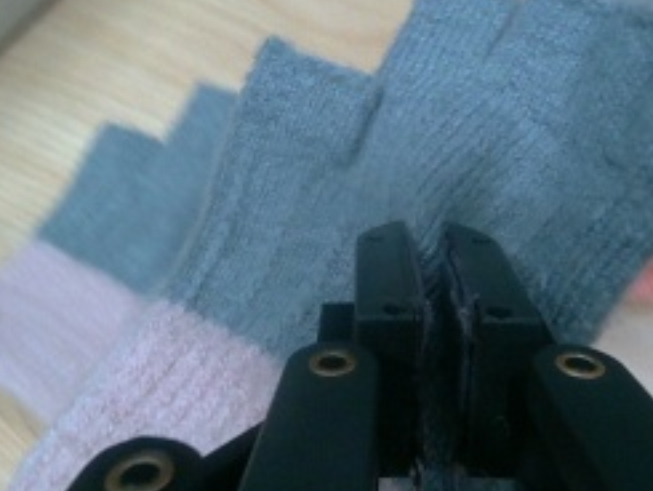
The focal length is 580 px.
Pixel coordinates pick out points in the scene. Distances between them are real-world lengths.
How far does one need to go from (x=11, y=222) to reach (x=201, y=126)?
3.62 inches

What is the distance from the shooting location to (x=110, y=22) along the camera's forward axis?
320 millimetres

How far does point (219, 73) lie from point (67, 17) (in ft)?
0.334

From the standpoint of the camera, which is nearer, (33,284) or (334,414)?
(334,414)

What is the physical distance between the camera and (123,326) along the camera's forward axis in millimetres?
229

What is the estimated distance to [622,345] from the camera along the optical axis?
20.4cm

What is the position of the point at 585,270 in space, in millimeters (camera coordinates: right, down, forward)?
(42, 4, 92)

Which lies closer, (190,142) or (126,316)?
(126,316)

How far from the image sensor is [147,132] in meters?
0.278

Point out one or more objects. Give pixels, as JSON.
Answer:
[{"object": "knit glove", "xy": [547, 129]}]

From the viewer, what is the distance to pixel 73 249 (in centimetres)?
24.7

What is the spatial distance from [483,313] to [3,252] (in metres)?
0.238

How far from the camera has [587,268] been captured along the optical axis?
0.092m

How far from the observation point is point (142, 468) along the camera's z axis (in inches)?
2.34

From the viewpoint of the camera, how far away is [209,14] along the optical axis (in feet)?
1.035

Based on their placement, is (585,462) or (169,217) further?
(169,217)

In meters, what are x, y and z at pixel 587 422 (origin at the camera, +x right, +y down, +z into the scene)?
(0.028, 0.019, 0.059)
